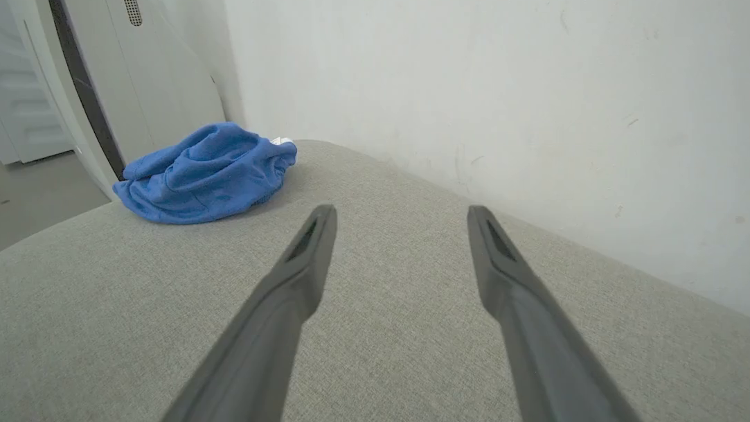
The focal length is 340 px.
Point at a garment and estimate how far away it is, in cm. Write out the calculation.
Location: (201, 174)
Edge pixels: (188, 136), (228, 216)
Apparent size = √((228 - 188)² + (216 - 136)²) = 89 px
True size ≈ 9.6 cm
Depth = focal length · true size / apparent size = 340 · 9.6 / 89 = 36.7 cm
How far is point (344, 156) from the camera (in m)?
0.56
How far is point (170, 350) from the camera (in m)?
0.24
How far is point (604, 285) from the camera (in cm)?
32.8
